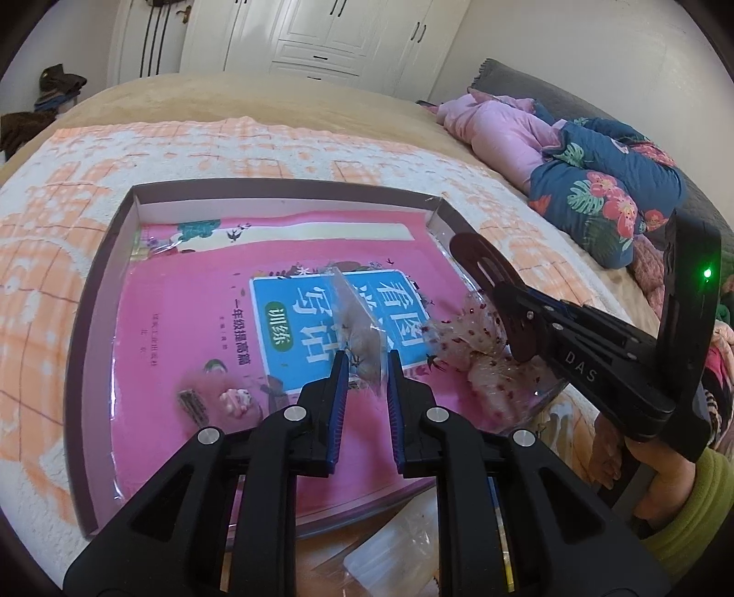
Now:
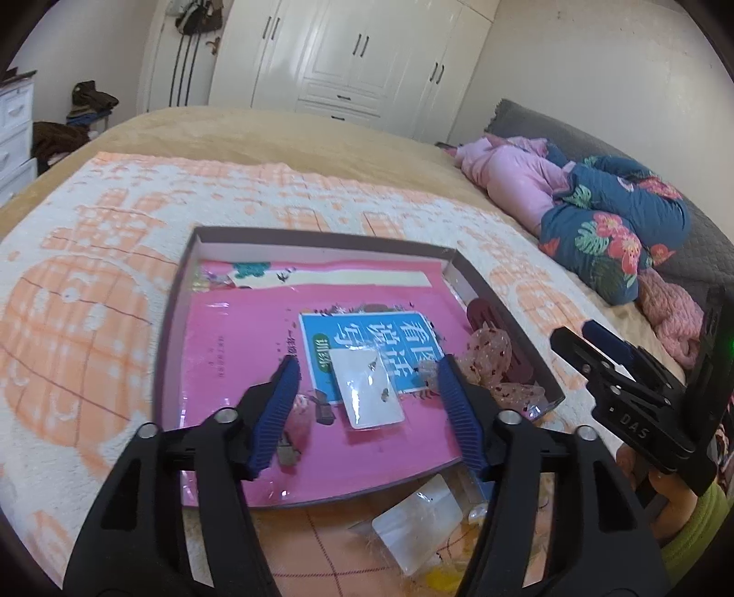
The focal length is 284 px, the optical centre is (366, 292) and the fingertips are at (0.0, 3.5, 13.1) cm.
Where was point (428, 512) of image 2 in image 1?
[419, 533]
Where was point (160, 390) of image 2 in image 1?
[76, 388]
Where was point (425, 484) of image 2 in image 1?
[415, 497]
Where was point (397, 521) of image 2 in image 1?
[381, 552]
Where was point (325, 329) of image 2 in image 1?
[282, 296]
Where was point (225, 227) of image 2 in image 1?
[166, 182]
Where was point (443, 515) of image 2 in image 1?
[433, 535]
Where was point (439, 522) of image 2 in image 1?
[430, 545]
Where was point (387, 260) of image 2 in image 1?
[361, 210]
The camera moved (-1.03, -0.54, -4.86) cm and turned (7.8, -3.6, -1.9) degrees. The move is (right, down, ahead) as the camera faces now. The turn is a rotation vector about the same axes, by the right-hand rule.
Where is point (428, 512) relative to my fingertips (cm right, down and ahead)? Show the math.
Same point in image 1: (419, 533)
Lens distortion: too large to triangulate
Depth ≈ 11.6 cm
Right of the camera ≈ 3.3 cm
Down from the camera ≈ 11.8 cm
Offset = (right, down, depth) − fingertips = (3.3, 11.8, 11.6) − (0.0, 3.5, 13.1) = (3.3, 8.3, -1.5) cm
Would closing now pinch that exact spot? no
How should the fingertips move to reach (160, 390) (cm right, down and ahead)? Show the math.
Same point in image 1: (76, 388)
Lens distortion: too large to triangulate
Depth ≈ 11.6 cm
Right of the camera ≈ -11.1 cm
Down from the camera ≈ 5.3 cm
Offset = (right, down, depth) − fingertips = (-11.1, 5.3, 11.6) − (0.0, 3.5, 13.1) = (-11.1, 1.8, -1.5) cm
Would closing now pinch that exact spot? no
